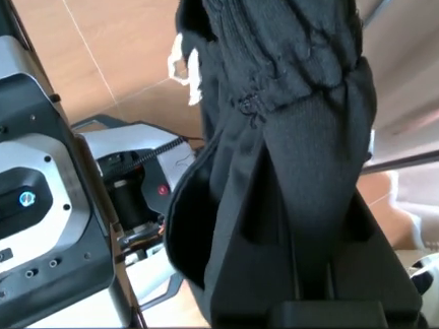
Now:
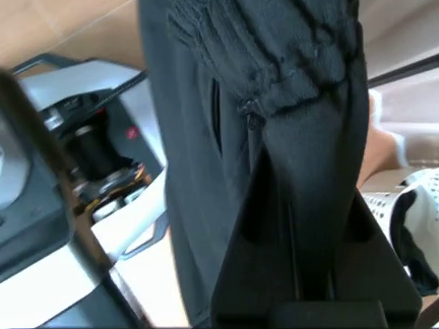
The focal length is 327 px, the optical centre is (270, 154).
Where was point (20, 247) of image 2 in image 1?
[69, 285]
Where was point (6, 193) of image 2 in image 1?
[68, 238]
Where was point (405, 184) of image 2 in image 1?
[420, 265]
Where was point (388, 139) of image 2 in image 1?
[405, 219]
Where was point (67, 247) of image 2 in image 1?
[107, 290]
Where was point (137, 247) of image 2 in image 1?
[150, 301]
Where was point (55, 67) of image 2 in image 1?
[105, 127]
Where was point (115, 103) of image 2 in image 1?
[151, 162]
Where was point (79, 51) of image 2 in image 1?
[128, 114]
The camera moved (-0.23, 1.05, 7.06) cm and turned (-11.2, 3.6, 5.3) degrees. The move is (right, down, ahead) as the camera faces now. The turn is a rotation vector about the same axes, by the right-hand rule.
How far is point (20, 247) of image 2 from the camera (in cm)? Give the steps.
Match in image 1: (69, 285)
Lens distortion: too large to triangulate
Estimated depth ≈ 30.9 cm
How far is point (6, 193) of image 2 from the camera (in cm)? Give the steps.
Match in image 1: (68, 238)
Lens distortion: too large to triangulate
Estimated depth ≈ 30.3 cm
